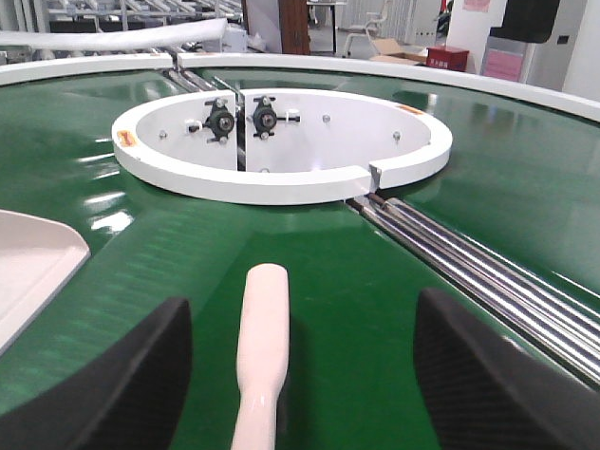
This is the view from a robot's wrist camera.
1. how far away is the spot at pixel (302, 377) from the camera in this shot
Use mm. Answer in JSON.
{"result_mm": 394}
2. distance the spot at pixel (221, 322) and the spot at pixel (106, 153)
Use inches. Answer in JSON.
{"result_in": 19.8}
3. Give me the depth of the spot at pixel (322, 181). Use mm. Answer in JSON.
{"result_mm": 664}
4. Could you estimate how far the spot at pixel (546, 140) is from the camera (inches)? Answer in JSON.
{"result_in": 39.2}
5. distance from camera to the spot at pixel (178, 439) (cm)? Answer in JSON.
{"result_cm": 33.9}
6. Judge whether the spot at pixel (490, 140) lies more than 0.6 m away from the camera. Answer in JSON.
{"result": true}
